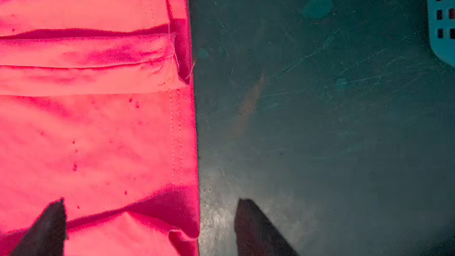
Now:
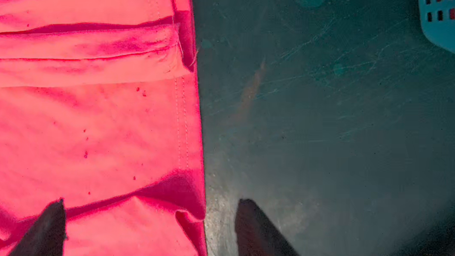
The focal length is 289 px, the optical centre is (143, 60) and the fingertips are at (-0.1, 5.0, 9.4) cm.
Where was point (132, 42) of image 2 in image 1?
[125, 52]
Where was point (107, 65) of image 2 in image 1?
[98, 76]
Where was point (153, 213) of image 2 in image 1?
[144, 230]
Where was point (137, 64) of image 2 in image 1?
[130, 75]
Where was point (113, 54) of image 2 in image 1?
[104, 64]
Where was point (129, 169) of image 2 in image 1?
[120, 183]
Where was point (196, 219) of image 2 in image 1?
[190, 237]
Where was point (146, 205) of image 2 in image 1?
[137, 221]
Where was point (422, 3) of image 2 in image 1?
[432, 18]
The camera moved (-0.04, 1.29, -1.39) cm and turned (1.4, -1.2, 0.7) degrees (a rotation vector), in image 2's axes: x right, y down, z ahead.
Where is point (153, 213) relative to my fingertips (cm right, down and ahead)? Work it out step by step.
In image 1: (144, 230)
Lens distortion: small
Corrected for the turn = (144, 230) rotated by (-1.4, 1.2, -0.7) degrees = (152, 240)
Parallax in y = 240 - 213 = 27 px
Pixels from centre = 240 - 60 = 180 px
Depth = (focal length * move down - pixels from centre * move ahead) / parallax = (289 * 1.29 - 180 * (-1.39)) / 27 = (372.81 - (-250.2)) / 27 = 623.01 / 27 = 23.1 cm
Right of the camera ~ 0.8 cm
Down from the camera ~ 11.5 cm
Offset = (right, down, depth) - fingertips = (0.8, 11.5, 23.1) - (-0.1, 5.0, 9.4) = (0.9, 6.5, 13.7) cm
Between the fingers? no
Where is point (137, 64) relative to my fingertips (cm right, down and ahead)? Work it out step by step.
In image 1: (130, 75)
Lens distortion: small
Corrected for the turn = (130, 75) rotated by (-1.4, 1.2, -0.7) degrees = (136, 82)
Parallax in y = 82 - 64 = 18 px
Pixels from centre = 82 - 60 = 22 px
Depth = (focal length * move down - pixels from centre * move ahead) / parallax = (289 * 1.29 - 22 * (-1.39)) / 18 = (372.81 - (-30.58)) / 18 = 403.39 / 18 = 22.4 cm
Right of the camera = (x - centre x) * depth / focal length = (137 - 143) * 22.4 / 289 = -0.5 cm
Down from the camera = (y - centre y) * depth / focal length = (64 - 60) * 22.4 / 289 = 0.3 cm
Offset = (right, down, depth) - fingertips = (-0.5, 0.3, 22.4) - (-0.1, 5.0, 9.4) = (-0.4, -4.7, 13.0) cm
Between the fingers? no
